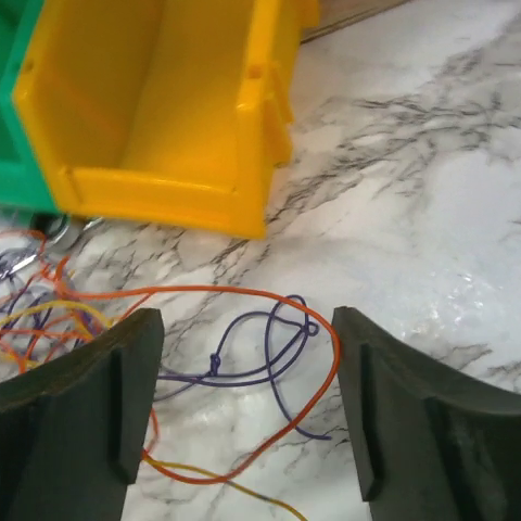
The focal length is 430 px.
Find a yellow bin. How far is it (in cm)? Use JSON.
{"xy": [151, 102], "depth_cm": 27.3}
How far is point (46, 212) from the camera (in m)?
0.246
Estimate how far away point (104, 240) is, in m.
0.270
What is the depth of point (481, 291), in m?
0.204
